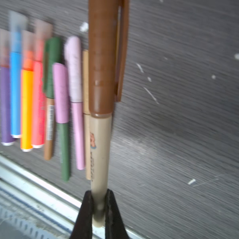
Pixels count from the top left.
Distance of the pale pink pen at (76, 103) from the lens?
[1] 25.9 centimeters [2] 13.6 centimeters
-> 2
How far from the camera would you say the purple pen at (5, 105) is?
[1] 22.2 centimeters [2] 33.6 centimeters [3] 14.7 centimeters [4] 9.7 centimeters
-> 3
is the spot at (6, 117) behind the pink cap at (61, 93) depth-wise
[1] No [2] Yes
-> 2
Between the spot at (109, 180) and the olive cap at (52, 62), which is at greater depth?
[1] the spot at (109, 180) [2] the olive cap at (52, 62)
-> 1
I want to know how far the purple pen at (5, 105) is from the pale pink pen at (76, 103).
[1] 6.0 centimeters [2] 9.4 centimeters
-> 2
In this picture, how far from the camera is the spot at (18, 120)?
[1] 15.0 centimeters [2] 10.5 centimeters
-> 1
